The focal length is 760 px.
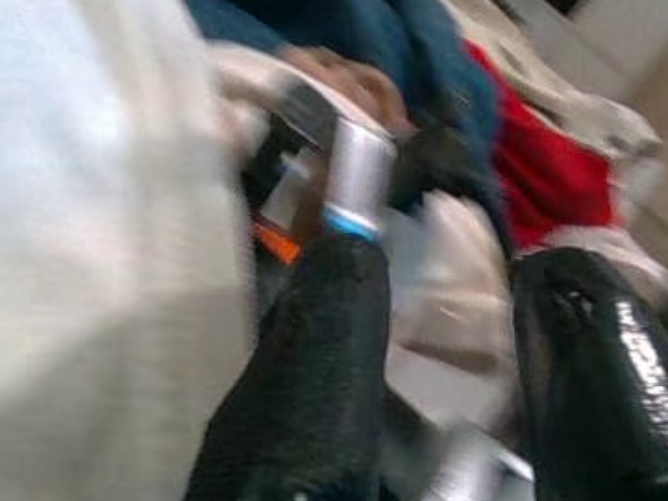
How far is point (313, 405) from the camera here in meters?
0.068

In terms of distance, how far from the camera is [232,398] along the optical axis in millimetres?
70

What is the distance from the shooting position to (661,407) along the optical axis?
6.4 cm

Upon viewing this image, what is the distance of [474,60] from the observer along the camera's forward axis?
495 millimetres

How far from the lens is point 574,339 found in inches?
2.90

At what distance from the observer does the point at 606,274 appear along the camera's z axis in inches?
3.18

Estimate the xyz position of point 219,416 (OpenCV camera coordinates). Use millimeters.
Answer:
(-10, 15, 69)

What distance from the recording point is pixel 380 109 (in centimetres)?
40.3

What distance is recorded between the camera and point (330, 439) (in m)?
0.066

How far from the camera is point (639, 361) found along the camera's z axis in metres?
0.068

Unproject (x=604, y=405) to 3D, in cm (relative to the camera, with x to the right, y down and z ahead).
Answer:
(2.4, 1.4, 6.7)
